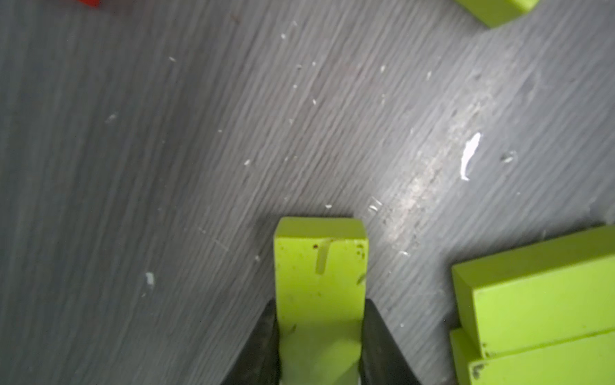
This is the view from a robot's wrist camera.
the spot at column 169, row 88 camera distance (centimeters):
8
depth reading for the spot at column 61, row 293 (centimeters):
10
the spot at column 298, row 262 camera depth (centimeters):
7
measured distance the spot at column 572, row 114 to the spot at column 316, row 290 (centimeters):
10
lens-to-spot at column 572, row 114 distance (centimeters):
7
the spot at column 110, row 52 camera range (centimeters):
8
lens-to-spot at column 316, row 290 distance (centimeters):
8
